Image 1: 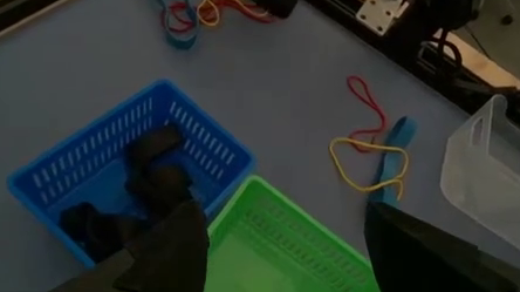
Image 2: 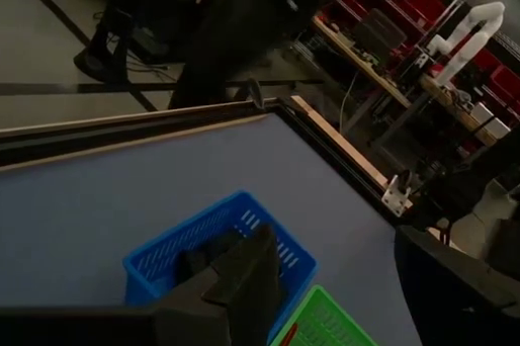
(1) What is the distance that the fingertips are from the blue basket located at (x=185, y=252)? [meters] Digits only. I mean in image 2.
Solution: 0.219
